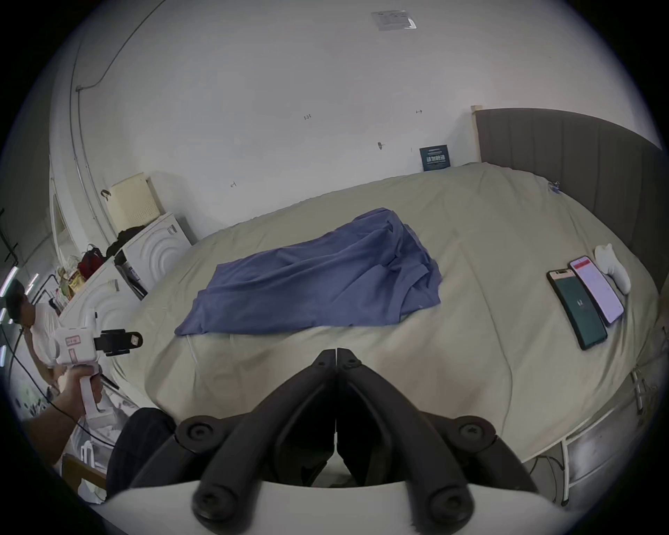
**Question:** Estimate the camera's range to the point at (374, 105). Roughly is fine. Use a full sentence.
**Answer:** The depth of the point at (374, 105) is 82 centimetres.

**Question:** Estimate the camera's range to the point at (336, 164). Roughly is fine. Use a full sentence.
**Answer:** The depth of the point at (336, 164) is 105 centimetres.

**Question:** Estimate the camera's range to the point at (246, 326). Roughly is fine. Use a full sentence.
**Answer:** The depth of the point at (246, 326) is 35 centimetres.

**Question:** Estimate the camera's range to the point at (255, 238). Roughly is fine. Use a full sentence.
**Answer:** The depth of the point at (255, 238) is 80 centimetres.

